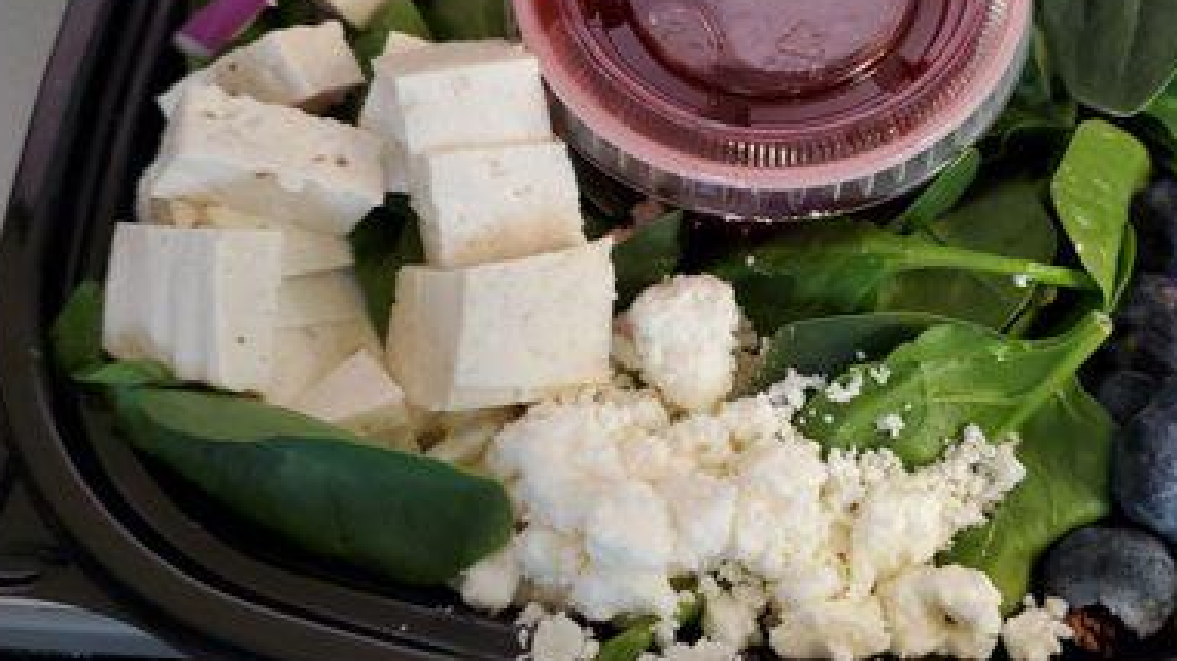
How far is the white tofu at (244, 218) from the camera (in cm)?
17.7
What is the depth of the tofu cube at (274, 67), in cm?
18.5
